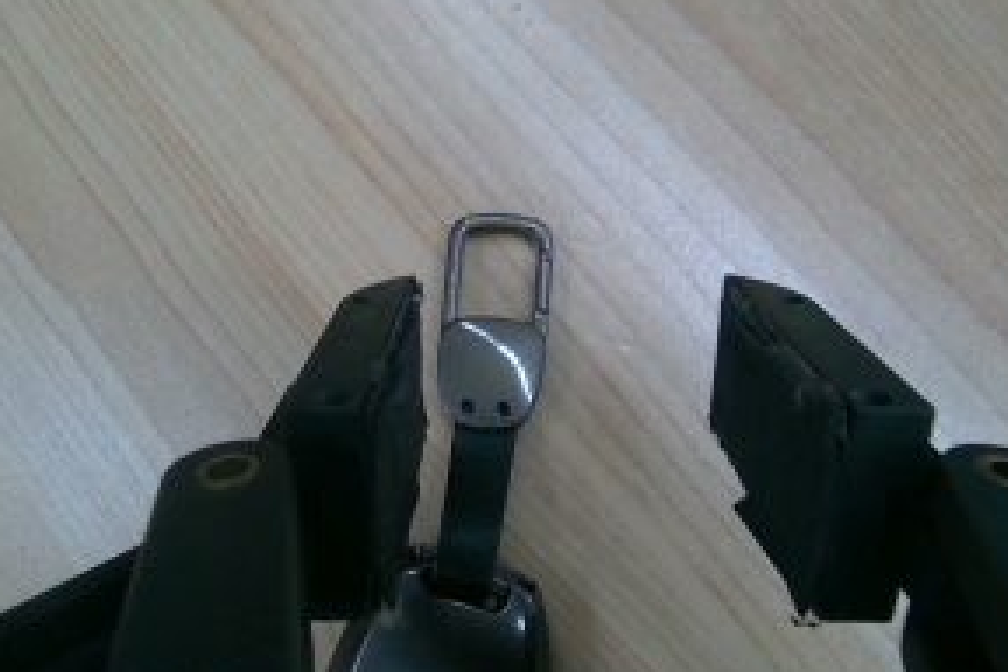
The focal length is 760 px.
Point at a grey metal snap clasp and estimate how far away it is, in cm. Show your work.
Pixel: (495, 348)
Opposite edges: (485, 426), (504, 214)
Size in the image = √((504 − 485)² + (426 − 214)²) = 213 px
Actual size ≈ 4.2 cm
Depth = focal length × actual size ÷ size in the image = 760 × 4.2 ÷ 213 = 15.0 cm
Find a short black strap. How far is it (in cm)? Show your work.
Pixel: (477, 477)
Opposite edges: (462, 600), (485, 433)
Size in the image = √((485 − 462)² + (600 − 433)²) = 169 px
Actual size ≈ 2.9 cm
Depth = focal length × actual size ÷ size in the image = 760 × 2.9 ÷ 169 = 13.0 cm
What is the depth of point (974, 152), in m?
0.155
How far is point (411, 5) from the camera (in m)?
0.167
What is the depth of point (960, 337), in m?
0.150
